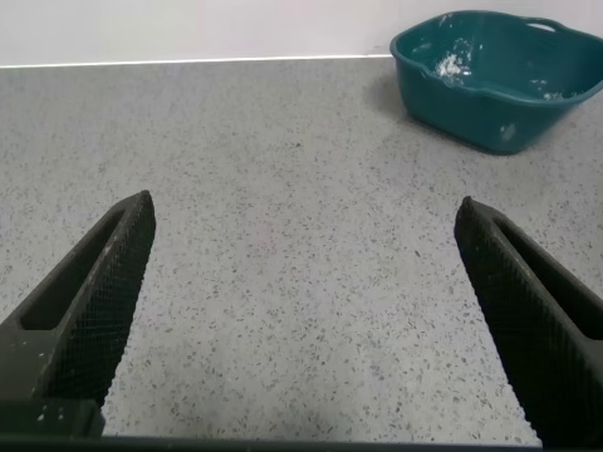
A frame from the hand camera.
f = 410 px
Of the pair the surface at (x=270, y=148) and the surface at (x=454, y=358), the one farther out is the surface at (x=270, y=148).
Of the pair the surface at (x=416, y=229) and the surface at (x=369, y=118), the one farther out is the surface at (x=369, y=118).
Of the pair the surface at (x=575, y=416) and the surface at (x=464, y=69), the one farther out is the surface at (x=464, y=69).
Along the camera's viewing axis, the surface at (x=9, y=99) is 0.526 meters out.
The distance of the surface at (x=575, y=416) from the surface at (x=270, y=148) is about 0.404 meters.
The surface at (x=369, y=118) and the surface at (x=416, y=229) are 0.186 meters apart.
